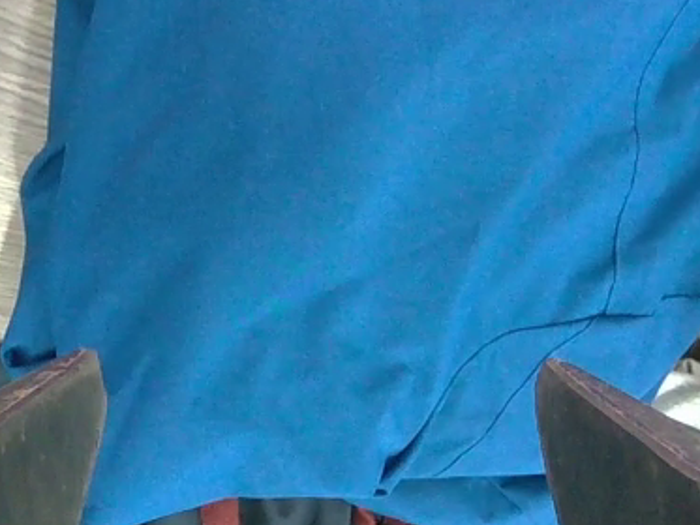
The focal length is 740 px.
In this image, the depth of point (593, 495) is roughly 11.7 centimetres.
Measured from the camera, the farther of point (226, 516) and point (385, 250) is point (226, 516).
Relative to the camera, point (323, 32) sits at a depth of 21.3 centimetres.
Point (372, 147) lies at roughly 21.5 centimetres from the camera.
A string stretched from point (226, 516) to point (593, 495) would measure 22.4 centimetres.
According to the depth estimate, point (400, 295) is 22.4 centimetres from the camera.
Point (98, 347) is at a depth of 20.6 centimetres.
